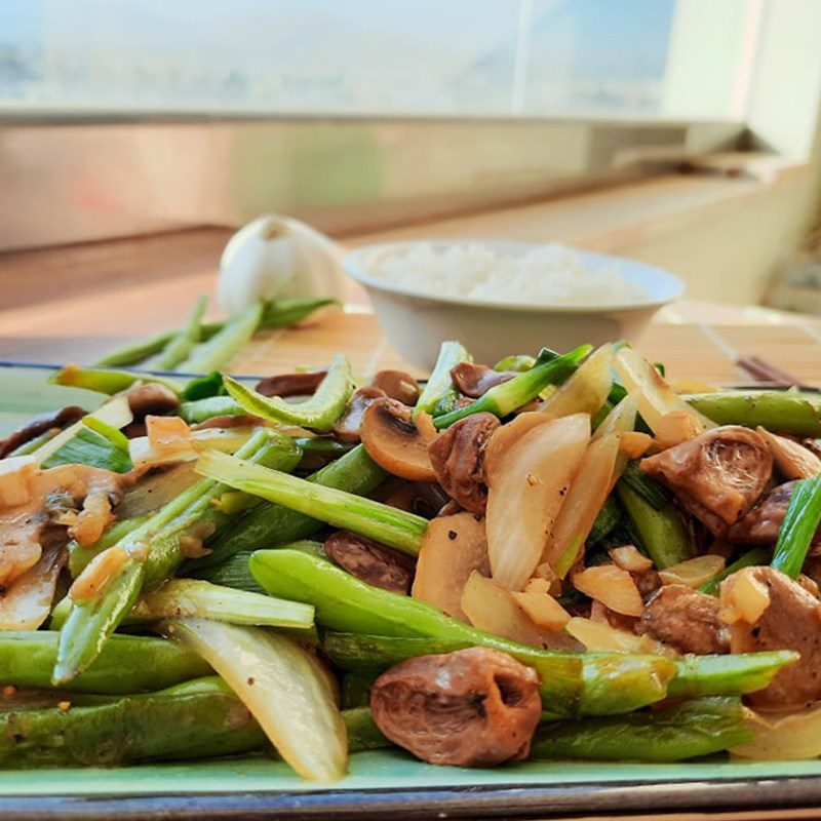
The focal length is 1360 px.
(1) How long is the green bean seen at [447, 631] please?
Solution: approximately 0.085 m
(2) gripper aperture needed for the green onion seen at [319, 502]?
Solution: approximately 0.007 m
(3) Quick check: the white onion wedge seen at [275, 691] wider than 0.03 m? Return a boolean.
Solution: false
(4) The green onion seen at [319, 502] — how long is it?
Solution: approximately 0.050 m
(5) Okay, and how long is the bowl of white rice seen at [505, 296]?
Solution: approximately 0.117 m
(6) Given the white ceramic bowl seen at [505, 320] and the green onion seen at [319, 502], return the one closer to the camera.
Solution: the green onion
